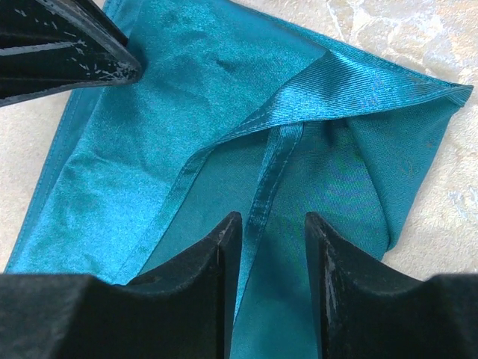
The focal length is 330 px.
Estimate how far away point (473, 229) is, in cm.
14.8
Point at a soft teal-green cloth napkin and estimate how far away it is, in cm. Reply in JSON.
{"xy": [271, 126], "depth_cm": 15.4}
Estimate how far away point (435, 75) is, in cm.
14.8
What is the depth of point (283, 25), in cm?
15.7
